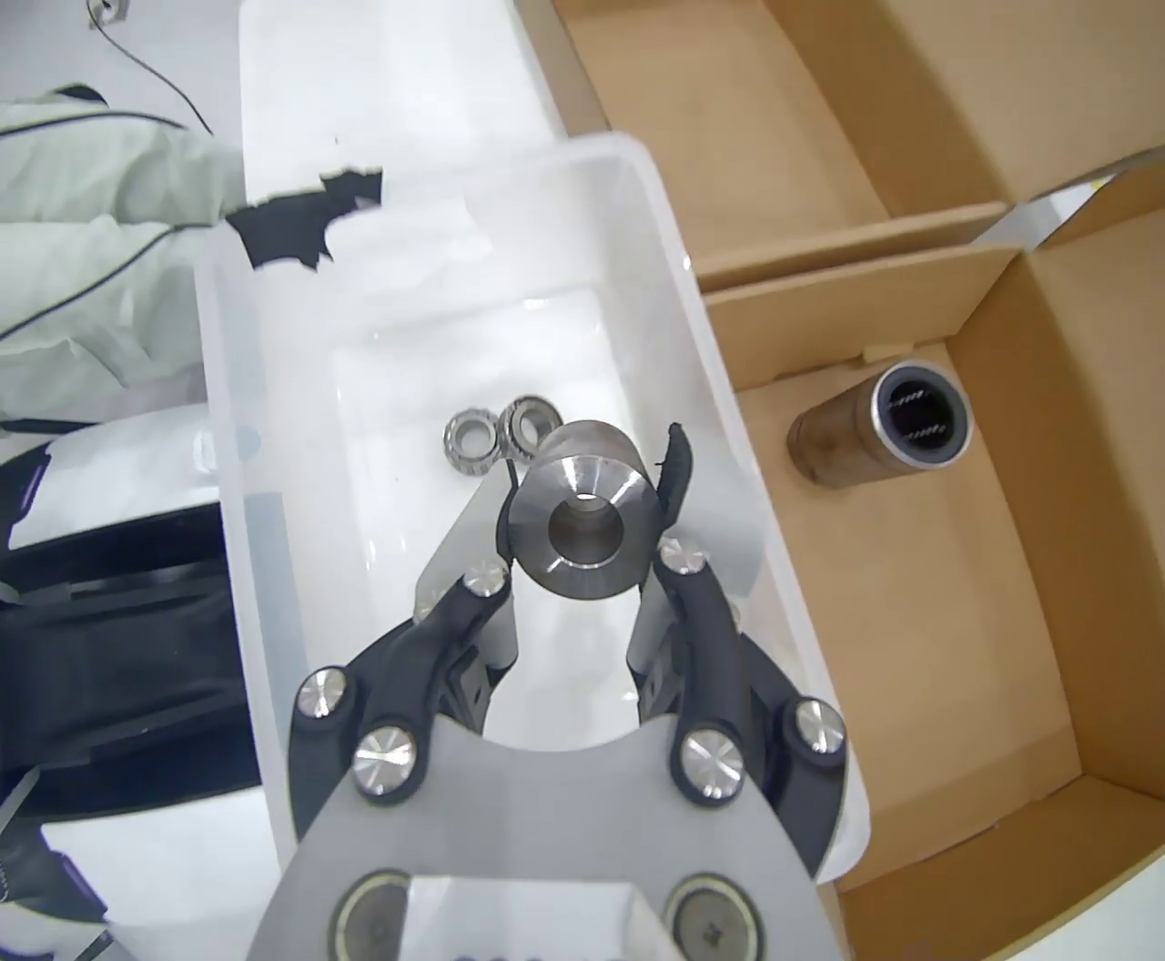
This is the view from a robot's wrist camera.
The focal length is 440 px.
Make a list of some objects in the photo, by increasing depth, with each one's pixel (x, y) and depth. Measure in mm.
- metal roller bearing: [526, 422]; 244 mm
- metal roller bearing: [471, 441]; 250 mm
- translucent plastic bin: [562, 274]; 262 mm
- cardboard box: [785, 137]; 297 mm

